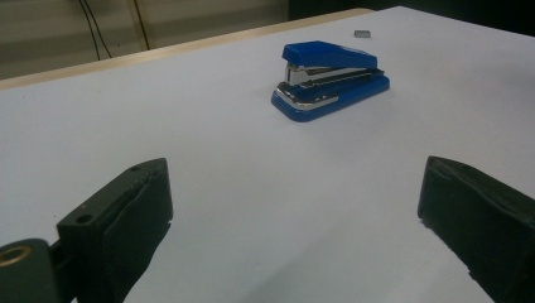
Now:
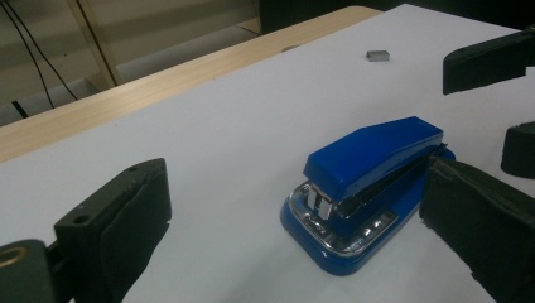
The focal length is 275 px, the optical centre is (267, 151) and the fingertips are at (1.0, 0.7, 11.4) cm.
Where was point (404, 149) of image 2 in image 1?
[342, 52]
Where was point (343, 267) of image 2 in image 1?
[300, 115]
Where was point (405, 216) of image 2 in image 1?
[345, 100]
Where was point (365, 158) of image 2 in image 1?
[315, 48]
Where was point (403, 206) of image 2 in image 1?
[344, 95]
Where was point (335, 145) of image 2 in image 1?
[300, 43]
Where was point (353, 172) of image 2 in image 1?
[308, 50]
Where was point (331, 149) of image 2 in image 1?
[297, 44]
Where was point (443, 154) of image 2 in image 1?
[381, 79]
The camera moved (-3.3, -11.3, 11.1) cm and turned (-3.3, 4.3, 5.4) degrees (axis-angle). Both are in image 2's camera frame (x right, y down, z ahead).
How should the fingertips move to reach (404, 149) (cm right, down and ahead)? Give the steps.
Match in image 1: (342, 52)
Lens distortion: small
Corrected for the turn = (342, 52) rotated by (3.3, -4.3, -5.4) degrees = (311, 30)
Parallax in y = 30 - 149 = -119 px
Pixels from centre = 30 - 151 = -121 px
Depth = (focal length * move down - pixels from centre * move ahead) / parallax = (275 * (-11.3) - (-121) * 11.1) / (-119) = (-3107.5 - (-1343.1)) / (-119) = -1764.4 / (-119) = 14.8 cm
Right of the camera = (x - centre x) * depth / focal length = (404 - 267) * 14.8 / 275 = 7.4 cm
Down from the camera = (y - centre y) * depth / focal length = (149 - 151) * 14.8 / 275 = -0.1 cm
Offset = (right, down, depth) - fingertips = (7.4, -0.1, 14.8) - (1.0, 0.7, 11.4) = (6.4, -0.8, 3.4) cm
Is that point where the fingertips would close? no
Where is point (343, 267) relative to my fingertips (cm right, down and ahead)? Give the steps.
Match in image 1: (300, 115)
Lens distortion: small
Corrected for the turn = (300, 115) rotated by (3.3, -4.3, -5.4) degrees = (275, 97)
Parallax in y = 97 - 267 = -170 px
Pixels from centre = 97 - 151 = -54 px
Depth = (focal length * move down - pixels from centre * move ahead) / parallax = (275 * (-11.3) - (-54) * 11.1) / (-170) = (-3107.5 - (-599.4)) / (-170) = -2508.1 / (-170) = 14.8 cm
Right of the camera = (x - centre x) * depth / focal length = (343 - 267) * 14.8 / 275 = 4.1 cm
Down from the camera = (y - centre y) * depth / focal length = (267 - 151) * 14.8 / 275 = 6.2 cm
Offset = (right, down, depth) - fingertips = (4.1, 6.2, 14.8) - (1.0, 0.7, 11.4) = (3.1, 5.5, 3.4) cm
Is that point where the fingertips would close? no
